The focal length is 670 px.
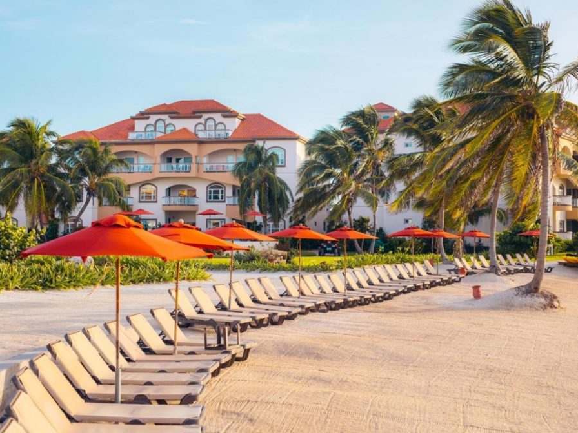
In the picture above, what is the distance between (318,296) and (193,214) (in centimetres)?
3800

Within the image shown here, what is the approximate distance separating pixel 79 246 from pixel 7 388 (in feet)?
7.23

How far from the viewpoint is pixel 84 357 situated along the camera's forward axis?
6768mm

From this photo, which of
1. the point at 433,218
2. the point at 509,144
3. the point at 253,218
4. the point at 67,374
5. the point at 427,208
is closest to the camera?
the point at 67,374

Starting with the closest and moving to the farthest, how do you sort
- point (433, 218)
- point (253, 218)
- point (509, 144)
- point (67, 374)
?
point (67, 374) → point (509, 144) → point (433, 218) → point (253, 218)

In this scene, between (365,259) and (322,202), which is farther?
(322,202)

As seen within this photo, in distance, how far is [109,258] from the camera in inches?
804

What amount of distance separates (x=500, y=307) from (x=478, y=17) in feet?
23.7

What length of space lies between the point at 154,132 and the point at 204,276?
34250 mm

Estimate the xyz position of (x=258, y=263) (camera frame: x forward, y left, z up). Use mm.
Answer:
(26098, 1185, -1834)

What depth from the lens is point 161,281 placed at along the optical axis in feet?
66.6

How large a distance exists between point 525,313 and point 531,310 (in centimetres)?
47

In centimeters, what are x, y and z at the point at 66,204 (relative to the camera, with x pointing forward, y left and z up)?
(3928, 1292, 69)

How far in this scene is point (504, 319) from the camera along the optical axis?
47.9 ft

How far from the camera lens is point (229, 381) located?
8097 millimetres

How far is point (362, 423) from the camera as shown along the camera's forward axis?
6.62 meters

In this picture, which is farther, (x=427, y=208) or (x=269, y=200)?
(x=269, y=200)

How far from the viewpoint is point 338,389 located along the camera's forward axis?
312 inches

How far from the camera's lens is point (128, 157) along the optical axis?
53.7 metres

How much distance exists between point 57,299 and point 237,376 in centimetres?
858

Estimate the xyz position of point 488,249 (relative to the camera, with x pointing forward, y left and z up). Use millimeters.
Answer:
(42449, -12583, -2101)

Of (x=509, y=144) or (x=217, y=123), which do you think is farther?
(x=217, y=123)

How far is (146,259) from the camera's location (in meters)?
21.6
